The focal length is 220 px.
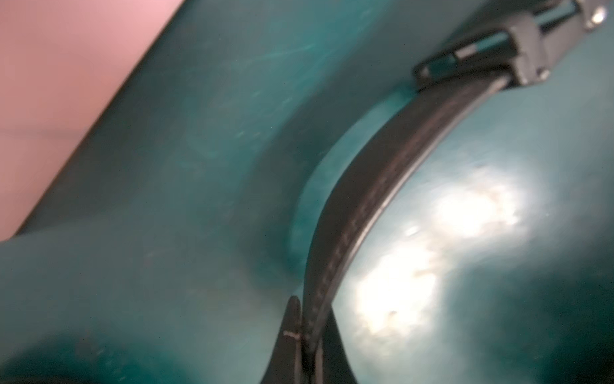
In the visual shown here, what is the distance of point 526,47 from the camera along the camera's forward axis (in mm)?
61

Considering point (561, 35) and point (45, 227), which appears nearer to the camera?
point (561, 35)

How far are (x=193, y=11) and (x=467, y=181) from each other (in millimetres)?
142

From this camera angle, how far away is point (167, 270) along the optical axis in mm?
111

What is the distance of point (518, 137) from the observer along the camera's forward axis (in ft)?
0.334

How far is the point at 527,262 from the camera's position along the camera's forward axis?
110 mm

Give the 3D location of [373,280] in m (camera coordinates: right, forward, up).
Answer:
(0.033, 0.112, -0.040)

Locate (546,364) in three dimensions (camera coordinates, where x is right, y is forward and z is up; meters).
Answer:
(0.120, 0.117, -0.081)

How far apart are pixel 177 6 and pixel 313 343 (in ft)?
0.433

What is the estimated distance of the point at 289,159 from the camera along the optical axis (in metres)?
0.104

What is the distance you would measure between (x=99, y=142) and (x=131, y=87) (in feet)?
0.097

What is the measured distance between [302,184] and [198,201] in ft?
0.166

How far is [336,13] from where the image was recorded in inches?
3.73

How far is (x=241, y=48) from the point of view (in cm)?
9.7

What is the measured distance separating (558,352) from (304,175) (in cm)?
15.0

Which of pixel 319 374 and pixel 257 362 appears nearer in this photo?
pixel 319 374

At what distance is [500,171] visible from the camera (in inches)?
4.09

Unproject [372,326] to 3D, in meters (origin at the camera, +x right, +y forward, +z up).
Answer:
(0.033, 0.115, -0.063)

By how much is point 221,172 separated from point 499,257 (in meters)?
0.137

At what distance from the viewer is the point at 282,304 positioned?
0.373ft

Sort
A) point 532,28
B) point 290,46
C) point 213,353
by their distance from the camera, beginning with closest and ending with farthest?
point 532,28 → point 290,46 → point 213,353

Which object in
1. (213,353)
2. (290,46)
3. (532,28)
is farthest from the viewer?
(213,353)

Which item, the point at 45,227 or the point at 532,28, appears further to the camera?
the point at 45,227
